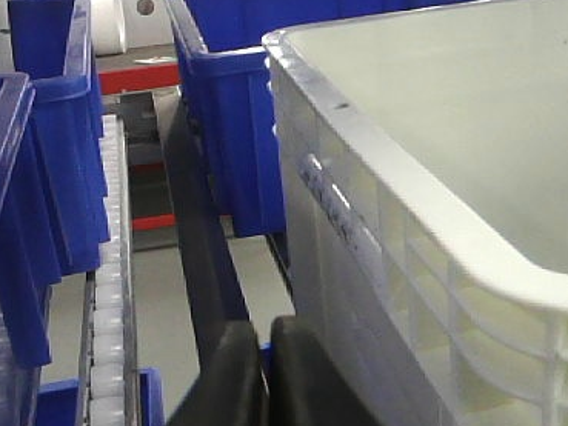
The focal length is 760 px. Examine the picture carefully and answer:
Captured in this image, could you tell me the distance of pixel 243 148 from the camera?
2.096 ft

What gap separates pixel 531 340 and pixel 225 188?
50.9 centimetres

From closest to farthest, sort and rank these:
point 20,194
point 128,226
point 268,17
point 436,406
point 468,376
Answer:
point 468,376 → point 436,406 → point 20,194 → point 128,226 → point 268,17

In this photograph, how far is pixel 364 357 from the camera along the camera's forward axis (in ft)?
0.992

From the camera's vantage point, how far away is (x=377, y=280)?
246 mm

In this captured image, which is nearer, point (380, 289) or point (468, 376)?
point (468, 376)

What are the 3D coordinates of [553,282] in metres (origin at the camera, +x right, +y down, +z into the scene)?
(0.057, 0.015, 0.164)

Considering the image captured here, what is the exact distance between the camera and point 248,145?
0.637 meters

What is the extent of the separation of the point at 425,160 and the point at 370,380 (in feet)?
0.584

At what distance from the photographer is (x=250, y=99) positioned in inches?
24.29

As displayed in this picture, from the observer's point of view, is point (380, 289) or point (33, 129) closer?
point (380, 289)

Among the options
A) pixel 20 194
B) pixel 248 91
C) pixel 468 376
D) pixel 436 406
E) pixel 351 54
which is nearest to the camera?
pixel 468 376

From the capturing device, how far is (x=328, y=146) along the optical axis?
279mm

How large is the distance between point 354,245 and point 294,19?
0.777m

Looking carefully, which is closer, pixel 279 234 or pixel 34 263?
pixel 34 263

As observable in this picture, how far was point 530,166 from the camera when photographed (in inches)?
17.99

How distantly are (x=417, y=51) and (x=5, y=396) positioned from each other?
0.971 feet

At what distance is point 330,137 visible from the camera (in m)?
0.272

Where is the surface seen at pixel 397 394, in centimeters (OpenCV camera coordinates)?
(3.8, 6.1, 26.2)

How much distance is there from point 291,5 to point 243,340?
93.3 cm

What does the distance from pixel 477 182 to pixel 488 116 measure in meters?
0.040

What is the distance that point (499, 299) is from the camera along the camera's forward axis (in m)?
0.173

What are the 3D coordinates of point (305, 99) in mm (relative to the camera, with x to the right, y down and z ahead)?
(9, -46, 304)
